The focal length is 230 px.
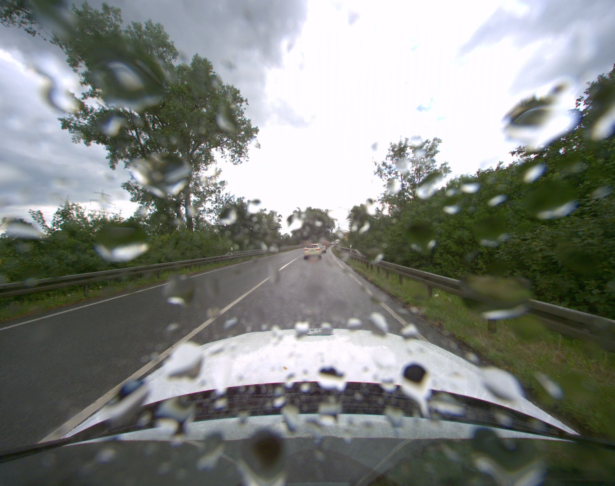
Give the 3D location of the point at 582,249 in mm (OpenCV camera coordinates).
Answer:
(4480, 121, 3804)

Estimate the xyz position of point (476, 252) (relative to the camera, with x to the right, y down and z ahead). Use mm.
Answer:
(4996, 339, 6996)

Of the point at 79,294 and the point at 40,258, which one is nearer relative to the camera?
the point at 79,294

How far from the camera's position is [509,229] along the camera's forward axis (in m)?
6.31

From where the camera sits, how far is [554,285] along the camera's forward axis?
4225 millimetres

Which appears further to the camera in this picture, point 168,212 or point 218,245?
point 168,212

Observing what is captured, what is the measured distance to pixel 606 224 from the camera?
3847 mm

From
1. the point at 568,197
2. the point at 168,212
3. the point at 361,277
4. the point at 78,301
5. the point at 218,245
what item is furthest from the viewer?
the point at 168,212

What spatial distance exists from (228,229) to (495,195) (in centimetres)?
3306

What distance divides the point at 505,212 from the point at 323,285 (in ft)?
19.6

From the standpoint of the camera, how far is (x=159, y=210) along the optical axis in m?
26.5

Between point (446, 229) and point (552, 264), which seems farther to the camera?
point (446, 229)

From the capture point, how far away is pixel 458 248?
7.20 m

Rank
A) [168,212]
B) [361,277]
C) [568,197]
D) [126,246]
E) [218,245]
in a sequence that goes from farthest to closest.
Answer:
[168,212]
[218,245]
[126,246]
[361,277]
[568,197]

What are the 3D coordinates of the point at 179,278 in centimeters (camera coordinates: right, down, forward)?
(-601, 166, 1049)

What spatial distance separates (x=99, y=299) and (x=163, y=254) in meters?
7.35

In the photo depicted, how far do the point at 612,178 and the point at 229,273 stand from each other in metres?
13.3

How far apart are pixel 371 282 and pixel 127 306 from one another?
7.35m

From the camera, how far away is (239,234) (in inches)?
1264

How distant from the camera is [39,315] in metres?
5.34

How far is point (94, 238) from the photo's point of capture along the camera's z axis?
9787 mm

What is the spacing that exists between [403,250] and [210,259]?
11.9m

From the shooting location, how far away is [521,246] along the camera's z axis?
16.7 feet
